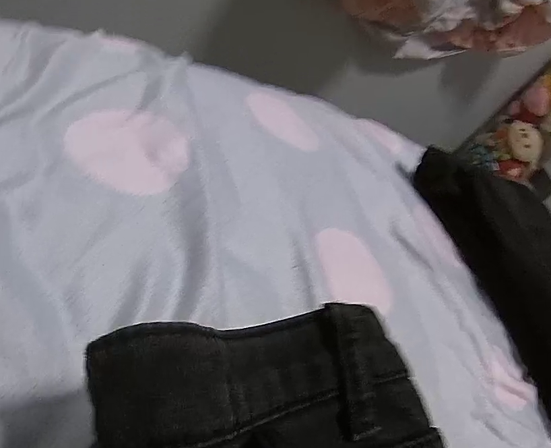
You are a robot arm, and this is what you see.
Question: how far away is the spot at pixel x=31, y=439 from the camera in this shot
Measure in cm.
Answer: About 16.4 cm from the camera.

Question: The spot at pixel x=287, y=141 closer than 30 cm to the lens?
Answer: no

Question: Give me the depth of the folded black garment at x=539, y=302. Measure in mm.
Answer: The camera is 433 mm from the folded black garment at x=539, y=302.

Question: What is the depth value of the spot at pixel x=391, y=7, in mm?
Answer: 1036 mm from the camera.

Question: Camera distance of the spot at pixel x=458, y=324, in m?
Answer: Close to 0.403 m.

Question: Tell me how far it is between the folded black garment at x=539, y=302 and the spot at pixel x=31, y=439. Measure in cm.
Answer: It's about 44.1 cm.

